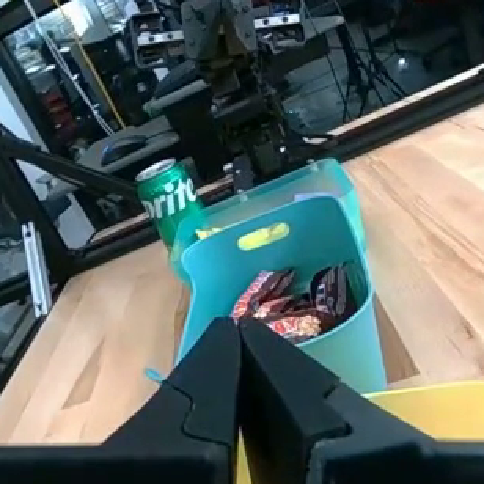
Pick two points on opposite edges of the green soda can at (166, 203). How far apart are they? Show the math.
Actual size ≈ 6.2 cm
Edges: (149, 213), (194, 187)
Apparent size = sqrt((194 - 149)^2 + (213 - 187)^2) = 52 px
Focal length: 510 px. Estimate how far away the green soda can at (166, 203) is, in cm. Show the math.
Distance = focal length * actual size / apparent size = 510 * 6.2 / 52 = 60.8 cm
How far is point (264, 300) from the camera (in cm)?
42.5
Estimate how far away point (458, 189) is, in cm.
50.6
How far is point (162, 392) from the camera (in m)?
0.072
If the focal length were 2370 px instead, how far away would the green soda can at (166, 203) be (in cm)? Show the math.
Distance = focal length * actual size / apparent size = 2370 * 6.2 / 52 = 282.6 cm
